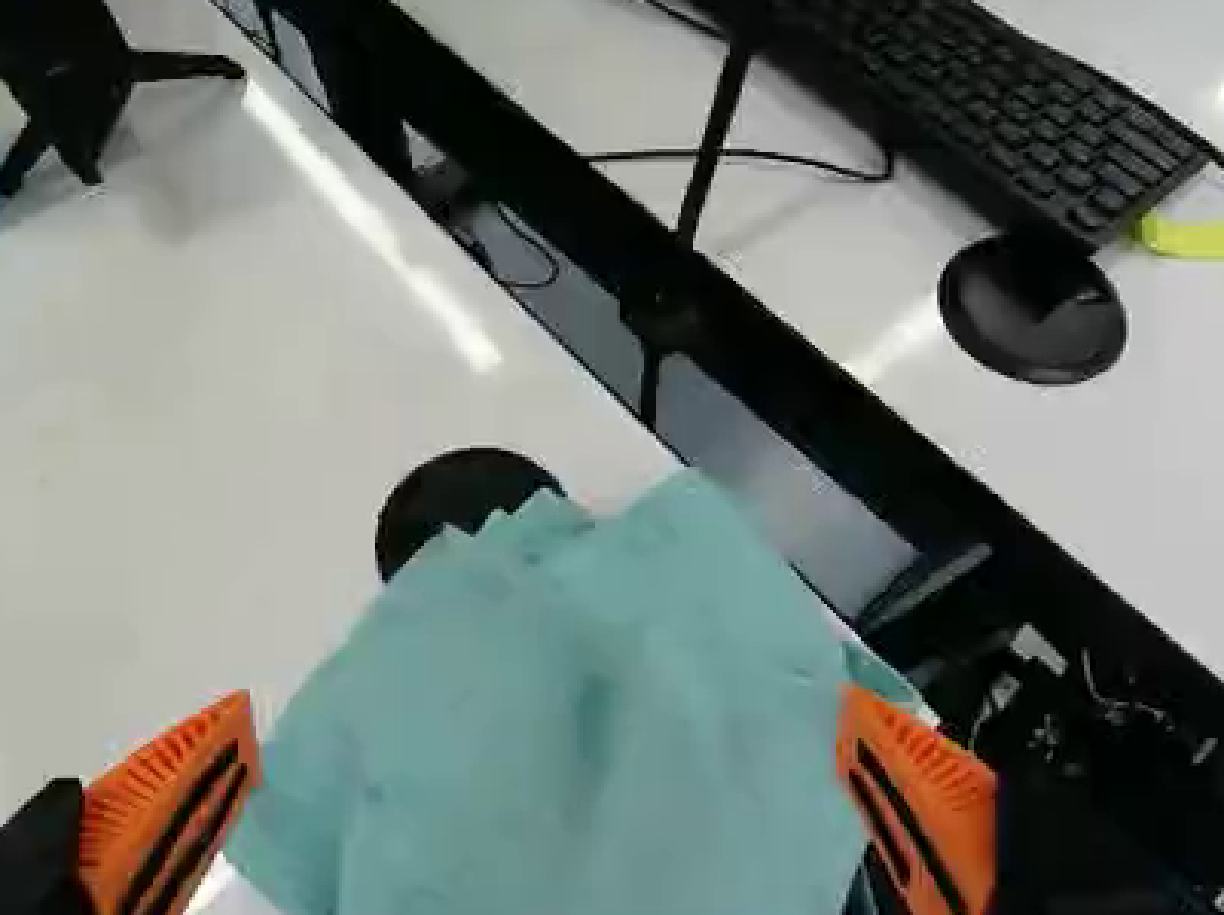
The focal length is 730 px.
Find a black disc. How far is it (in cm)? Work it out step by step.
Pixel: (462, 504)
Endpoints: (376, 536), (529, 460)
Span in pixels = √((529 - 376)² + (536 - 460)²) = 171 px
Actual span ≈ 7.8 cm
Distance = focal length · actual span / span in pixels = 730 · 7.8 / 171 = 33.3 cm
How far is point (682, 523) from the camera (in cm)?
30.5
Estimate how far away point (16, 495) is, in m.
0.34
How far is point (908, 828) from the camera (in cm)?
14.5
